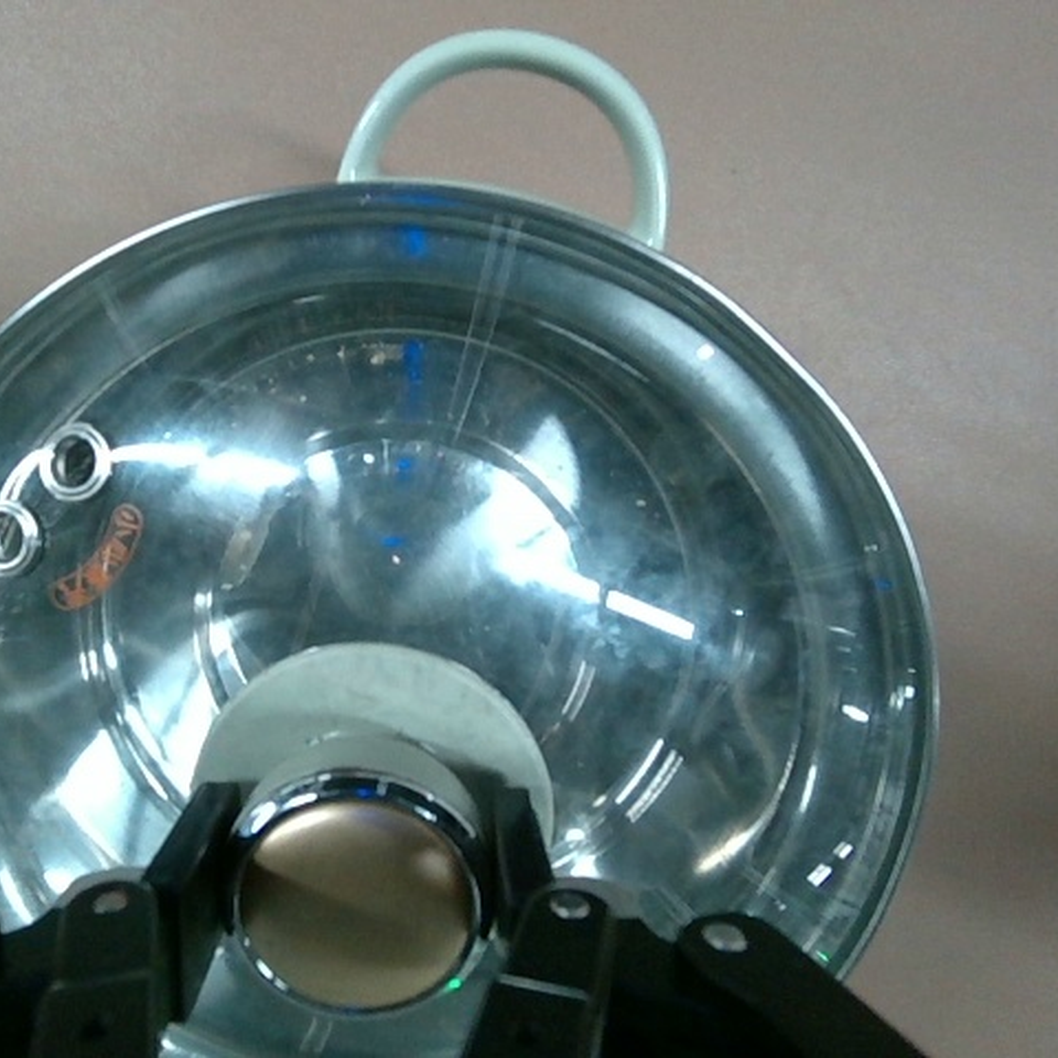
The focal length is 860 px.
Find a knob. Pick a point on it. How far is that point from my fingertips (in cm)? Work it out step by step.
Where the fingertips would meet: at (363, 861), depth ≈ 16.4 cm
Knob: at (358, 880), depth ≈ 13.0 cm
Ahead = object depth - fingertip depth = 13.0 - 16.4 = -3.4 cm
Right of the fingertips ≈ 0.1 cm
Down from the fingertips ≈ -1.0 cm
Straight-line distance = √(ahead² + right² + down²) = √((-3.4)² + 0.1² + (-1.0)²) = 3.5 cm
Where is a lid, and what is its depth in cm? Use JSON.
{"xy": [435, 530], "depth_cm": 18.3}
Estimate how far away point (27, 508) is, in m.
0.17
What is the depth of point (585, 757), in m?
0.20
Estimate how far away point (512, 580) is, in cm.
18.7
